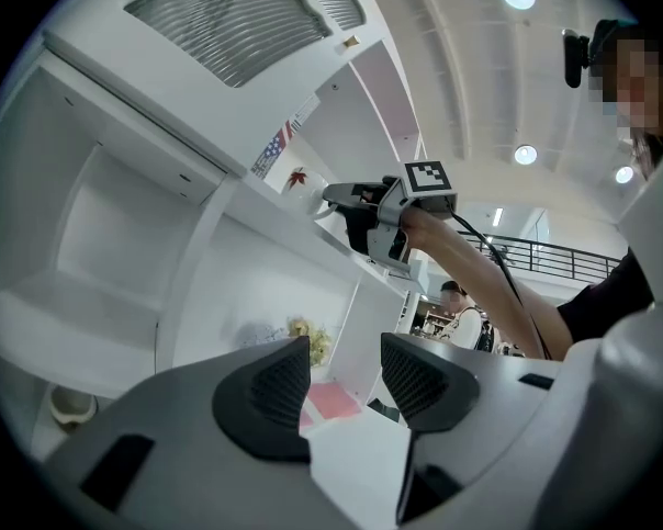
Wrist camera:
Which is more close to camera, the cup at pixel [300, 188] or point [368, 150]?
The cup at pixel [300, 188] sits closer.
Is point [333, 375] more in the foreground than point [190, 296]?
No
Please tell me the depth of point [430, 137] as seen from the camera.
About 3.66 m.
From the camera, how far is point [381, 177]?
Its depth is about 0.48 m.
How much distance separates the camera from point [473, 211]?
Roughly 4.42 m from the viewpoint.
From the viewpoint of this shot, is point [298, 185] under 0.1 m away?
No
